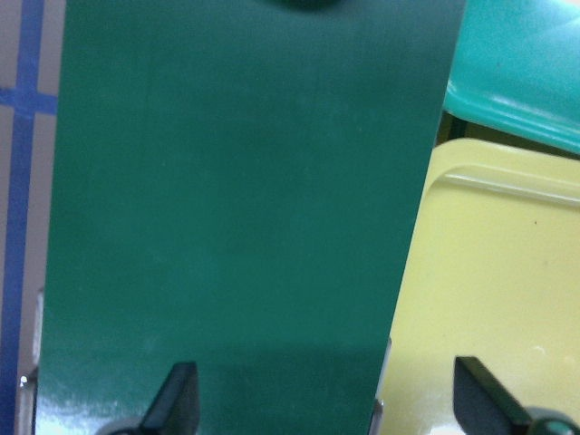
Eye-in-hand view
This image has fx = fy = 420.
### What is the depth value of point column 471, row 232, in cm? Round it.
about 27 centimeters

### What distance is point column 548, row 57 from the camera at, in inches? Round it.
about 10 inches

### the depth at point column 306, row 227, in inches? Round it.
about 7 inches

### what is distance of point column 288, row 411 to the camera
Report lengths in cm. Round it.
about 20 centimeters

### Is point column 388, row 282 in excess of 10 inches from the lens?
no

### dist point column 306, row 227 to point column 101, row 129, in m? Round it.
about 0.09 meters

